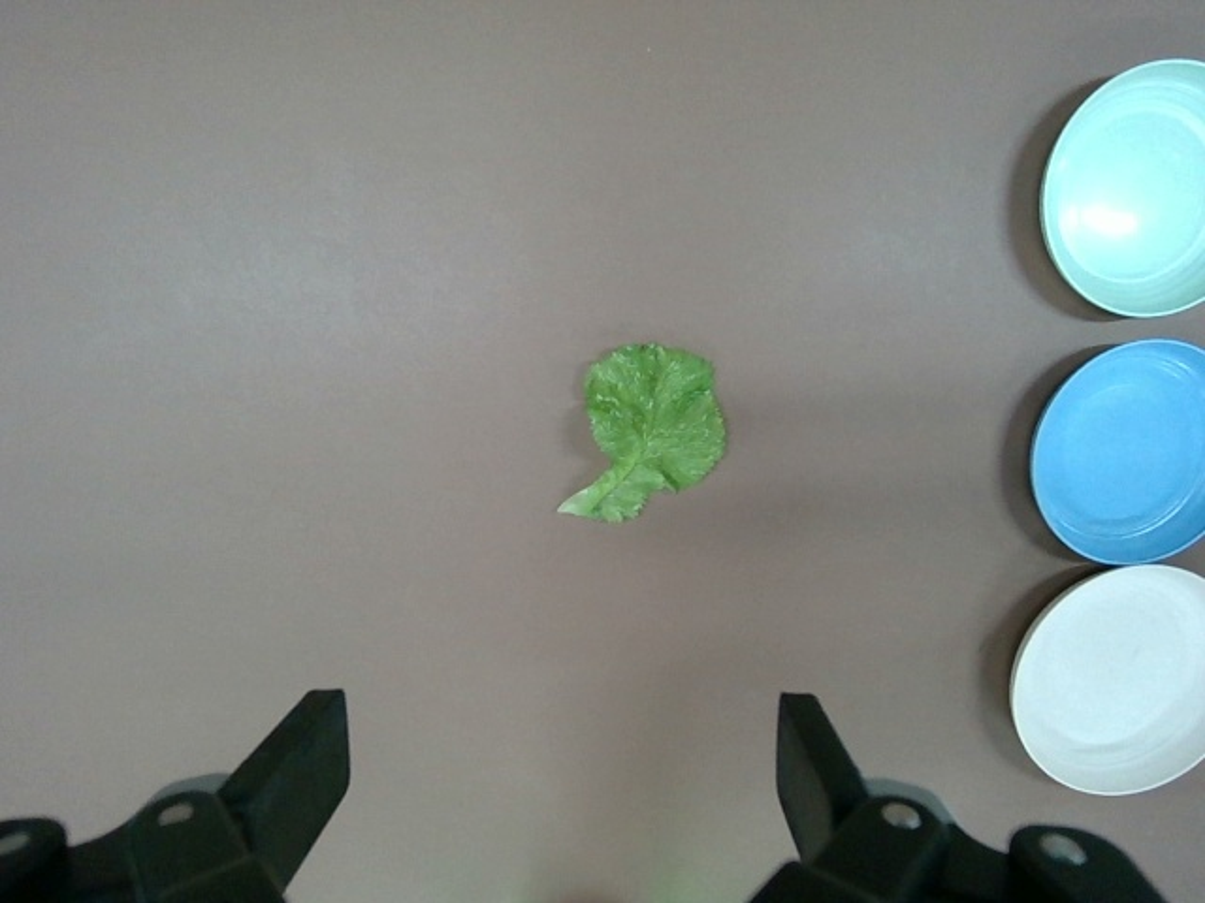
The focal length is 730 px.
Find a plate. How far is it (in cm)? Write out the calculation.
Location: (1123, 183)
Opposite edges: (1122, 74), (1122, 315)
Span in the image = 315 − 74 = 241 px
Physical span ≈ 18.9 cm
Depth = focal length × physical span ÷ span in the image = 730 × 18.9 ÷ 241 = 57.2 cm
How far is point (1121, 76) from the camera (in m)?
0.570
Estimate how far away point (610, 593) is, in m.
0.640
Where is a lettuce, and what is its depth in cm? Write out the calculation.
Location: (650, 399)
Opposite edges: (633, 516), (669, 349)
Span in the image = √((669 − 633)² + (516 − 349)²) = 171 px
Physical span ≈ 14.3 cm
Depth = focal length × physical span ÷ span in the image = 730 × 14.3 ÷ 171 = 61.0 cm
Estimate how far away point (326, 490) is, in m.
0.605
